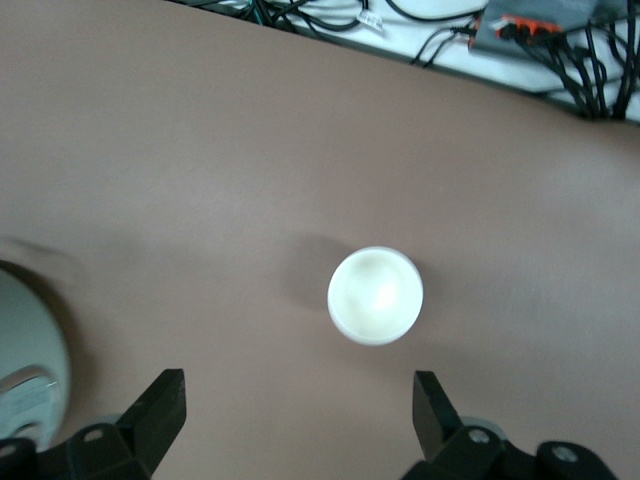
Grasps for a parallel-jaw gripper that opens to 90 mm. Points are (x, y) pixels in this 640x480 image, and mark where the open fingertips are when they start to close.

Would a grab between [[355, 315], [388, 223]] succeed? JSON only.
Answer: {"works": false, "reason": "finger_hits_object"}

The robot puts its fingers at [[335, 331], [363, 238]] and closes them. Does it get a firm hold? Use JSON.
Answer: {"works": true}

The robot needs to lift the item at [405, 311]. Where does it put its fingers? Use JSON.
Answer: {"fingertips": [[318, 289], [411, 329]]}

